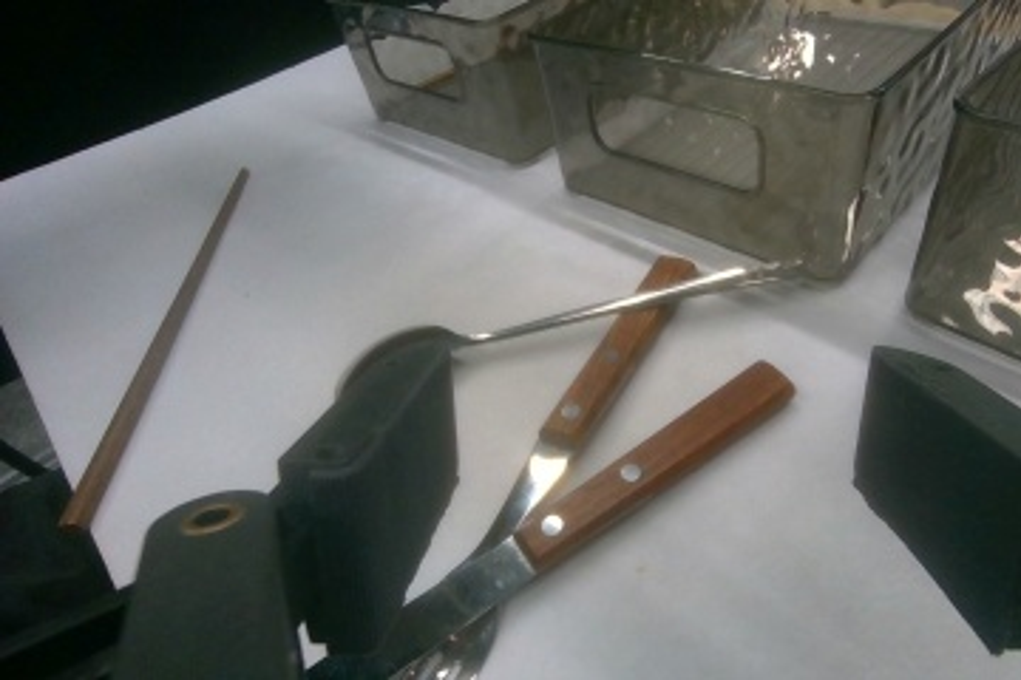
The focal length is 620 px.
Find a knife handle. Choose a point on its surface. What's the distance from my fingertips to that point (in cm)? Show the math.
Where the fingertips would meet: pixel (649, 376), depth ≈ 11.2 cm
Knife handle: pixel (724, 417), depth ≈ 18.9 cm
Ahead = object depth − fingertip depth = 18.9 − 11.2 = 7.7 cm
Right of the fingertips ≈ 2.9 cm
Down from the fingertips ≈ 1.7 cm
Straight-line distance = √(ahead² + right² + down²) = √(7.7² + 2.9² + 1.7²) = 8.4 cm
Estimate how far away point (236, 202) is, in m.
0.35
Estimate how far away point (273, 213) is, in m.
0.34
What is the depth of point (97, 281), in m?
0.32
